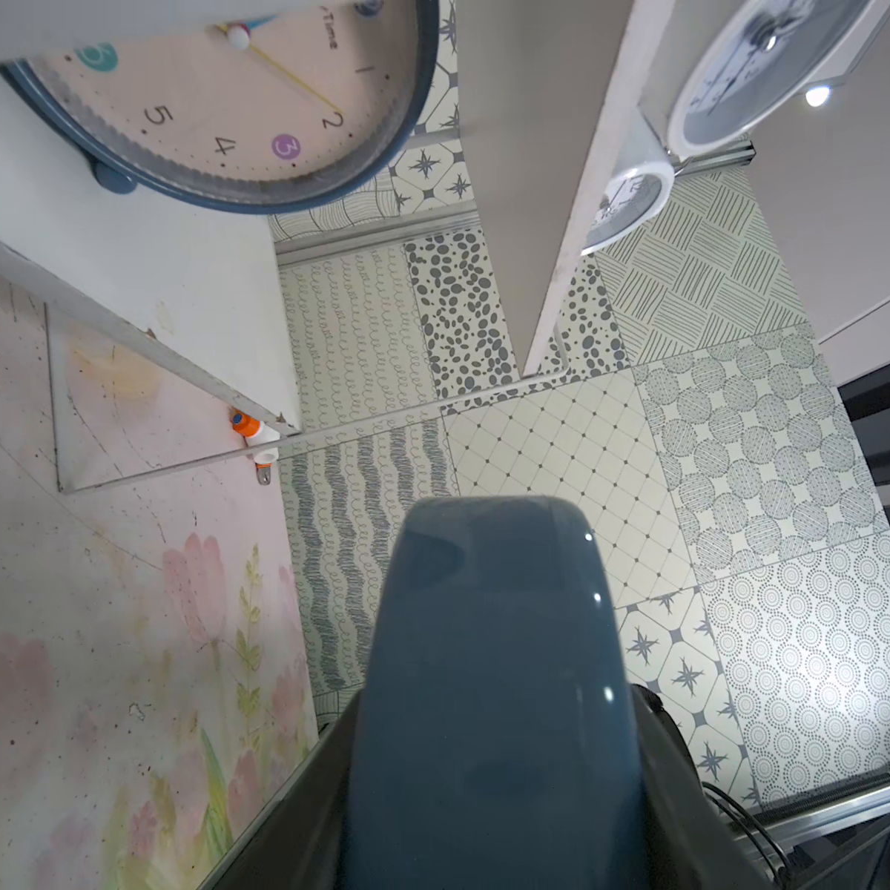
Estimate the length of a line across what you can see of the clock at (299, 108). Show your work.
True span ≈ 11.4 cm
Opposite edges: (80, 147), (430, 86)
Span in the image = √((430 - 80)² + (147 - 86)²) = 355 px
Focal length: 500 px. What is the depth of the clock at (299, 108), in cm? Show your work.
Depth = focal length × true span / span in the image = 500 × 11.4 / 355 = 16.1 cm
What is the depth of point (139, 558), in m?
0.400
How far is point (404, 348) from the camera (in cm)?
88.3
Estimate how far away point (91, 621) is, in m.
0.339
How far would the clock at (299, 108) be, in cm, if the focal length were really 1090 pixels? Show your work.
Depth = focal length × true span / span in the image = 1090 × 11.4 / 355 = 35.0 cm
